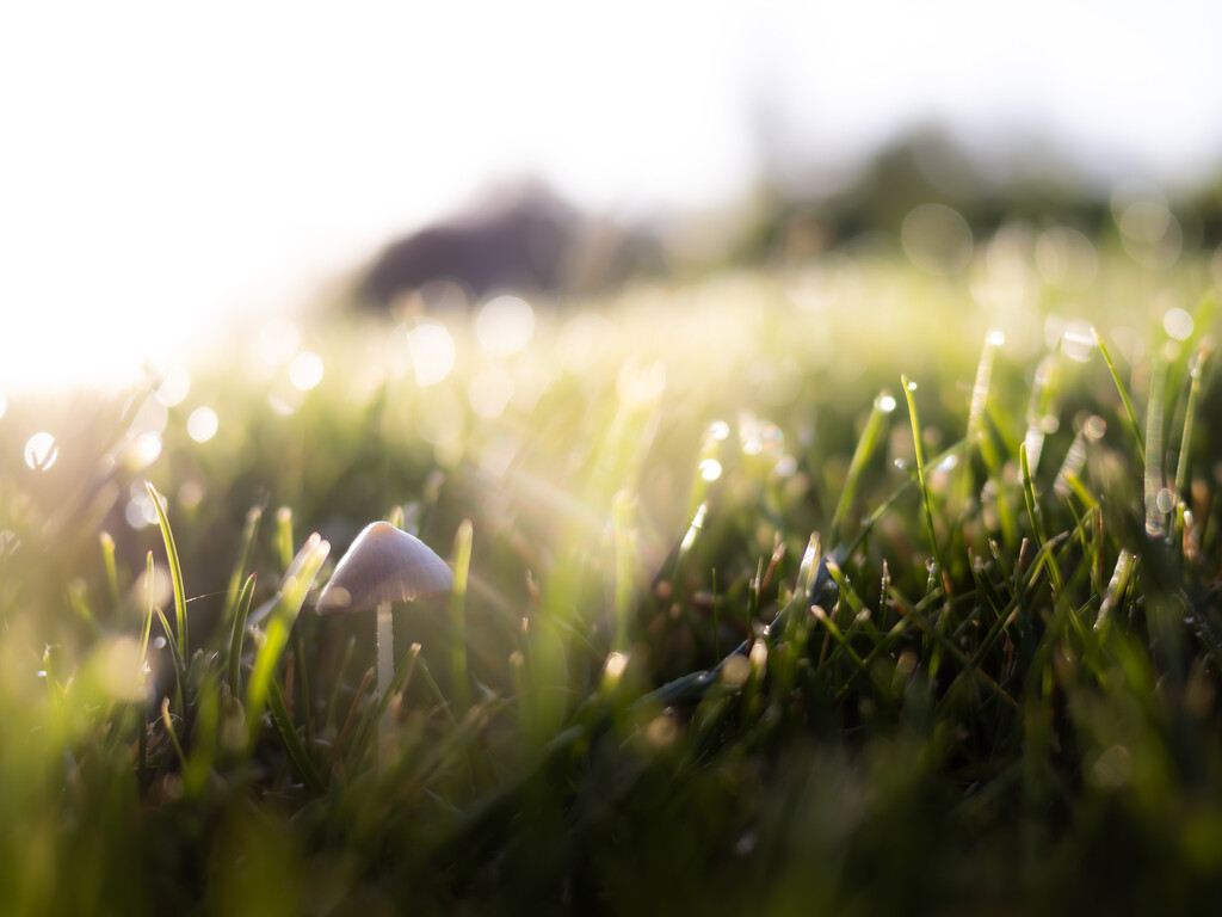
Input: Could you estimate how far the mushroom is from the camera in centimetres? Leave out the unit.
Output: 16.4
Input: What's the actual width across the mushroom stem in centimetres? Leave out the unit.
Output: 0.2
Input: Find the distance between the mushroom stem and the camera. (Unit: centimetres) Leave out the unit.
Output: 16.3
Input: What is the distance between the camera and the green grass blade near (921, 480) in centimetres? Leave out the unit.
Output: 17.6
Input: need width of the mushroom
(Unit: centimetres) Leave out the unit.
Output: 1.6
